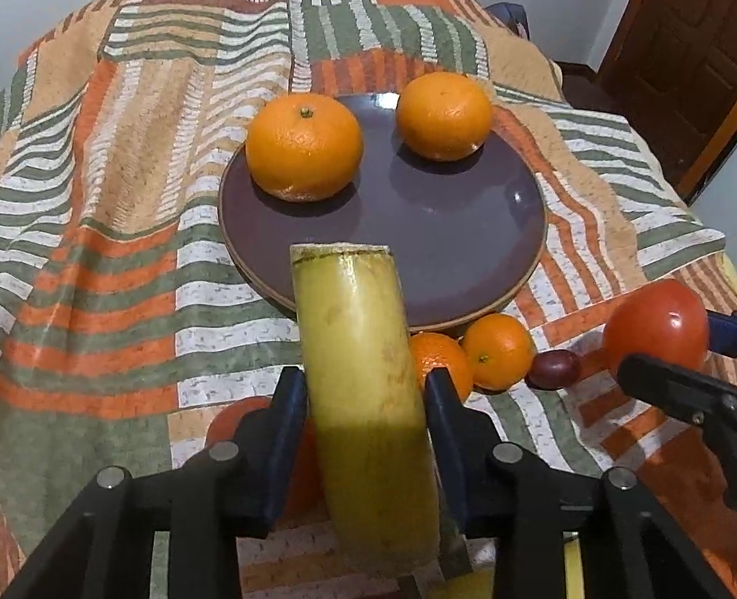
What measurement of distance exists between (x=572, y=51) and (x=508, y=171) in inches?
78.27

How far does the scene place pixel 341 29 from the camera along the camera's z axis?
0.321m

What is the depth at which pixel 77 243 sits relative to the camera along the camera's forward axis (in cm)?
17.3

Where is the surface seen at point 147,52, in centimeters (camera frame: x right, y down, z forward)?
(-20.0, -21.8, 25.6)

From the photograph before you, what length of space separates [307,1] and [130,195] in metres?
0.309

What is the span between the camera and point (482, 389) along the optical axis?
17.0cm

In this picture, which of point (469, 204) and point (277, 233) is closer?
point (277, 233)

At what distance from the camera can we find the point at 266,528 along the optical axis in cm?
6.6

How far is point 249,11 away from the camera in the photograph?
0.327m

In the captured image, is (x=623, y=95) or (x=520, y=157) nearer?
(x=520, y=157)

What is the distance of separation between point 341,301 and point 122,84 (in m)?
0.295

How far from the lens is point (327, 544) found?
5.05 inches

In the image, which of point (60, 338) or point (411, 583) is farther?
point (60, 338)

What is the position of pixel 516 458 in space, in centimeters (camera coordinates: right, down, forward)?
(3.1, 3.4, 7.4)

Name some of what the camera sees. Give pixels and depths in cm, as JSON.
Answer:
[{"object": "dark grape", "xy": [555, 368], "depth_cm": 16.5}, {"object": "purple plate", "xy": [520, 238], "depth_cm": 20.3}]

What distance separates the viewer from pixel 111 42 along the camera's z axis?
0.246m

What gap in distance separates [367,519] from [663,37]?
6.929 ft

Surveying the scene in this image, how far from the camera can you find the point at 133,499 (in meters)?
0.063
